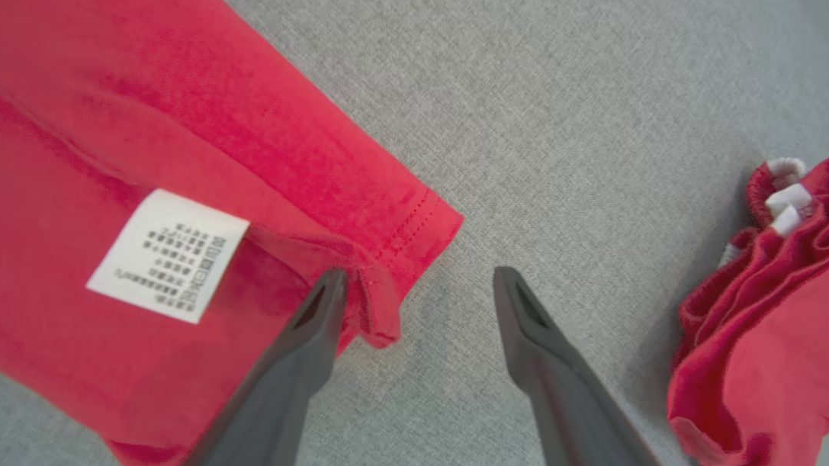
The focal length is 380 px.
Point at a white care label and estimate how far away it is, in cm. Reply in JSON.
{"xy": [158, 272], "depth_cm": 9.1}
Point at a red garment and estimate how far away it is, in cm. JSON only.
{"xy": [104, 89], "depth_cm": 10.4}
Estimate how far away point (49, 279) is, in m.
0.104
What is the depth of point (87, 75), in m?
0.103
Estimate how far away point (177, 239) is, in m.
0.095
